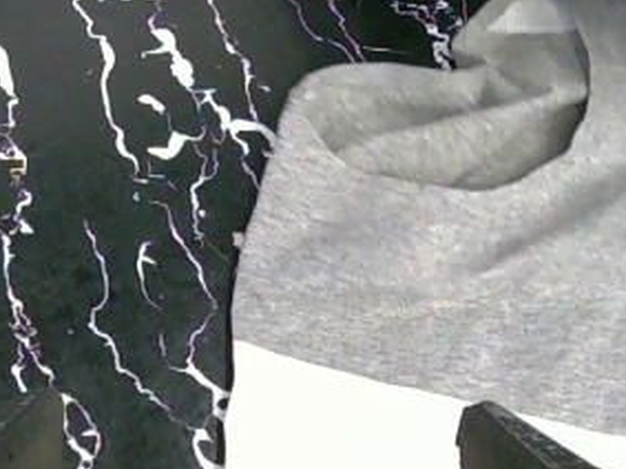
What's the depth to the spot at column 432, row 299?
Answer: 35.7 cm
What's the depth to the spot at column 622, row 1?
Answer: 41.4 cm
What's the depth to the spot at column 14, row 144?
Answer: 34.3 cm
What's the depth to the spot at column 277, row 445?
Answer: 32.6 cm
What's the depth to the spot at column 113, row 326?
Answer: 33.0 cm
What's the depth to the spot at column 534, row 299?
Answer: 36.6 cm
